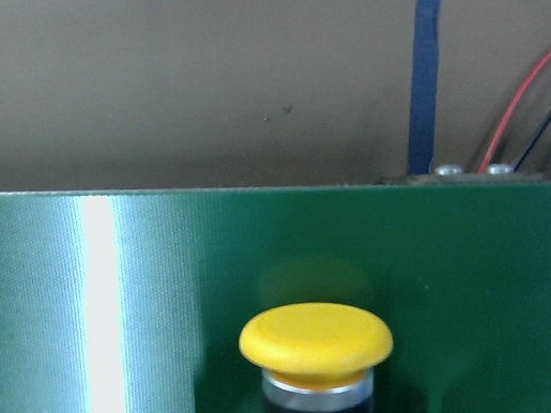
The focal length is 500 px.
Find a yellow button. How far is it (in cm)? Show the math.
Location: (312, 342)
Opposite edges: (240, 343), (392, 343)
Size in pixels = 392 − 240 = 152 px
Physical size ≈ 4.1 cm
Depth = focal length × physical size / size in pixels = 500 × 4.1 / 152 = 13.5 cm
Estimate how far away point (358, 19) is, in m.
0.201
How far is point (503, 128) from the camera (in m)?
0.199
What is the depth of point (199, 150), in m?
0.215
